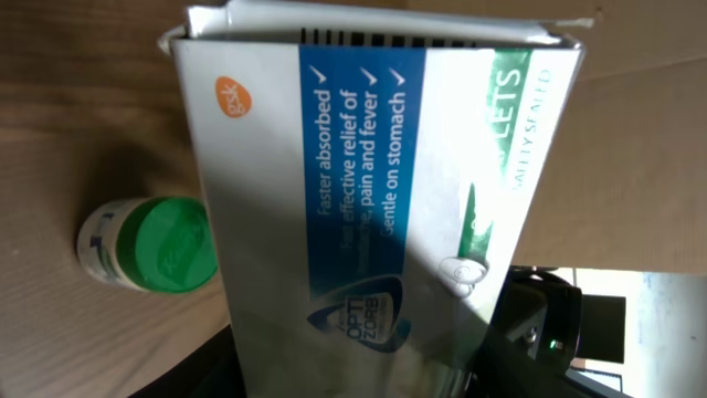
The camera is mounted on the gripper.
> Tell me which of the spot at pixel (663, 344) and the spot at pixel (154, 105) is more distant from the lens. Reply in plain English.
The spot at pixel (663, 344), by depth.
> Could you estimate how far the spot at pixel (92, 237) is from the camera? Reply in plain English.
About 9.5in from the camera.
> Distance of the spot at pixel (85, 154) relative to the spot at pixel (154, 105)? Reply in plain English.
It's about 2.8in.
